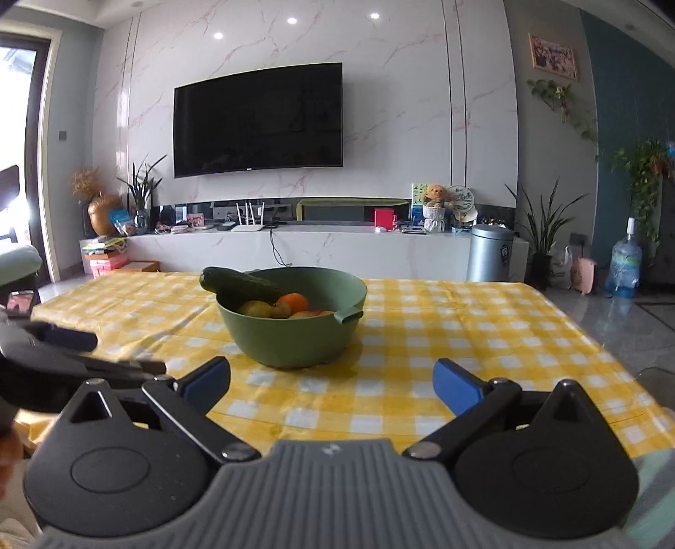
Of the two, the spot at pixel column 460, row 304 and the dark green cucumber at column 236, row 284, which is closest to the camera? dark green cucumber at column 236, row 284
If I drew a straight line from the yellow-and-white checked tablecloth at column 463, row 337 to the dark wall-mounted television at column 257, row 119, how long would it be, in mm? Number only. 1890
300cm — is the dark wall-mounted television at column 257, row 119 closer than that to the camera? Yep.
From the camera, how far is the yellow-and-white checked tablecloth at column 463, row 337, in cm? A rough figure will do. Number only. 43
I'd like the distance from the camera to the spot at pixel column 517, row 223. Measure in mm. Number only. 1878
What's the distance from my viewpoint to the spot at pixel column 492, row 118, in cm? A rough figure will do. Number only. 169
